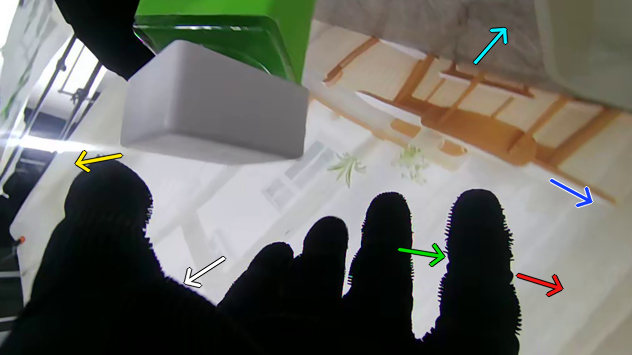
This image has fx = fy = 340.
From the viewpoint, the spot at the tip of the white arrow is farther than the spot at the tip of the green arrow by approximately 18.3 centimeters.
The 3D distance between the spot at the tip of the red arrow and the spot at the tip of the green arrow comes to 11.8 centimeters.
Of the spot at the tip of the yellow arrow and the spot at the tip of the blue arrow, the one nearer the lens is the spot at the tip of the blue arrow.
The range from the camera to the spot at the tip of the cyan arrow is 41.9 centimeters.
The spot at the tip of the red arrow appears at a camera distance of 36.9 centimeters.
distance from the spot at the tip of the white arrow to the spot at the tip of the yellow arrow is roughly 72.6 centimeters
